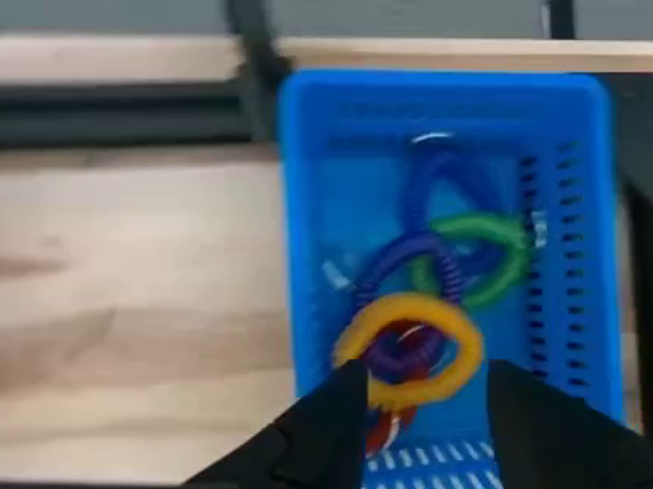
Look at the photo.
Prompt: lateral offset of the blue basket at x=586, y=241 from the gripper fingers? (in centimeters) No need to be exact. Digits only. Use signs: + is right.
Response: 7

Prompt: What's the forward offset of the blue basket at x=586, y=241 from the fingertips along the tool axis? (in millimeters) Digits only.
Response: 92

